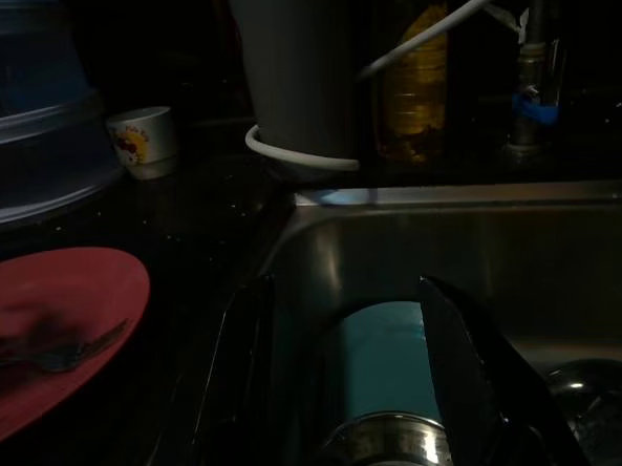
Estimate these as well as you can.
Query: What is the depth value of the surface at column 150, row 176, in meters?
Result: Depth: 0.552 meters.
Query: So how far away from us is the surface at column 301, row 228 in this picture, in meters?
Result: Estimated at 0.442 meters.
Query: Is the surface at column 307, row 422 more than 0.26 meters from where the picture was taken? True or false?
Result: true
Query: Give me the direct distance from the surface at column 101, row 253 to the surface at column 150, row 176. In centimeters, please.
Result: Looks like 24.6 centimeters.
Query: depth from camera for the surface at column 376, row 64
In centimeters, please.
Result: About 44.1 centimeters.
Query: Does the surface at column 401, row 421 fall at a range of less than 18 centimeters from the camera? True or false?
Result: false
